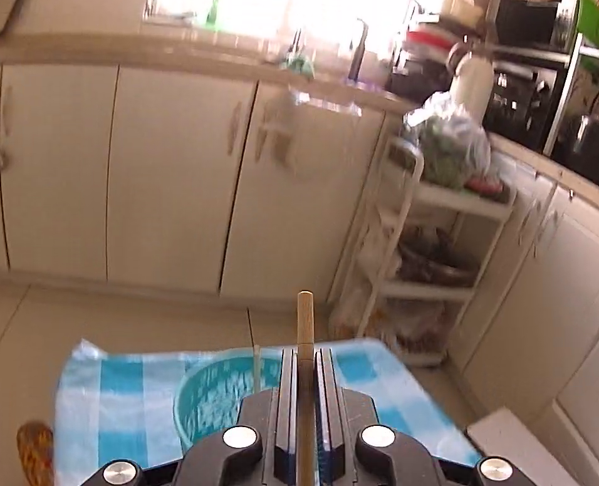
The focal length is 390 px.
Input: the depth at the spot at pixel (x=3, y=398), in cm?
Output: 70.8 cm, roughly.
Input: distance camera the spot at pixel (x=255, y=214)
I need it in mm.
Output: Its depth is about 1123 mm.
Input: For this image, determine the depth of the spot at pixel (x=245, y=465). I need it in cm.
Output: Around 7.1 cm.
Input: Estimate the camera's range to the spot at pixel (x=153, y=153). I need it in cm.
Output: The depth is 98.0 cm.
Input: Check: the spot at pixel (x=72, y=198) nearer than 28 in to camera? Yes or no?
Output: No.
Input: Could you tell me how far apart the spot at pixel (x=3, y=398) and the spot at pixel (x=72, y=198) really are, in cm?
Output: Straight line: 59.5 cm.
